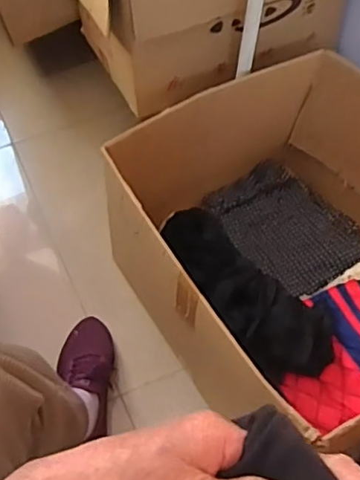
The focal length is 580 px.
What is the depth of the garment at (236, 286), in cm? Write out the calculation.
Edge pixels: (189, 208), (319, 375)
Actual span ≈ 31.6 cm
Span in pixels = √((319 - 189)² + (375 - 208)²) = 212 px
Distance = focal length × actual span / span in pixels = 580 × 31.6 / 212 = 86.5 cm
